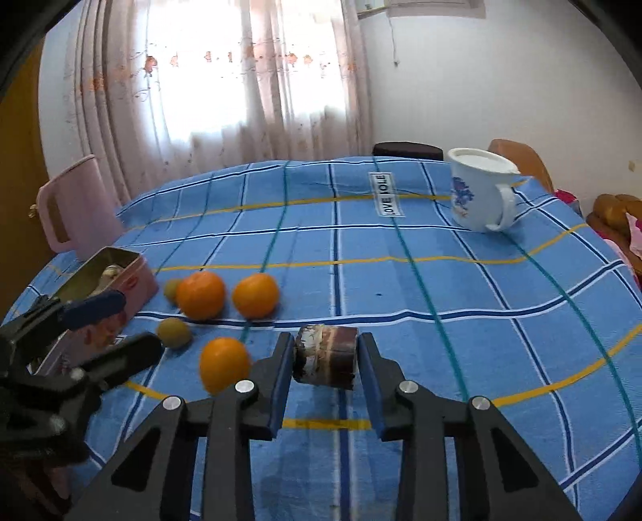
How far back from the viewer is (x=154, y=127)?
30.62 inches

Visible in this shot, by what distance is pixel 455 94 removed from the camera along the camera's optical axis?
151.6cm

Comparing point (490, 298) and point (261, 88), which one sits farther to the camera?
point (261, 88)

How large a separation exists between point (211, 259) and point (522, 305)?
339 mm

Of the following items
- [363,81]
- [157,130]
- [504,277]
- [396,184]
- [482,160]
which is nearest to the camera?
[504,277]

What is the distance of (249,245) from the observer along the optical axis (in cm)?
29.5

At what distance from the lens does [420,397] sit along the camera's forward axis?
0.071 meters

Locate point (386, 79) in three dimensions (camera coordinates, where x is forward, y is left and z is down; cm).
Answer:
(177.0, -61.3, -191.5)

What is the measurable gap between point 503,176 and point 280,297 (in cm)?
28.5

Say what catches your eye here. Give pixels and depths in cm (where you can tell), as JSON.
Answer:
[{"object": "brown layered roll", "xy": [326, 362], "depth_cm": 10.9}, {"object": "tin", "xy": [120, 256], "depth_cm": 25.9}, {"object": "pink jug", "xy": [76, 209]}, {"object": "white mug", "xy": [477, 196], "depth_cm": 25.1}]

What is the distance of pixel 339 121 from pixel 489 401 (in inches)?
85.65

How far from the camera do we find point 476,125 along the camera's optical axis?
1.583 m

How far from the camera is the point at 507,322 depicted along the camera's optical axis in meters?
0.159

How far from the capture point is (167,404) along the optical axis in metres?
0.062

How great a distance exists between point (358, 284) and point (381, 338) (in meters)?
0.061

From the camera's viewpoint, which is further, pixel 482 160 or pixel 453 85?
pixel 453 85

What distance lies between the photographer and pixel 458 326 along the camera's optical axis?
6.42 inches

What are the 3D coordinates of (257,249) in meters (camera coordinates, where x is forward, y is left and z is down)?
(0.284, 0.079, -0.031)
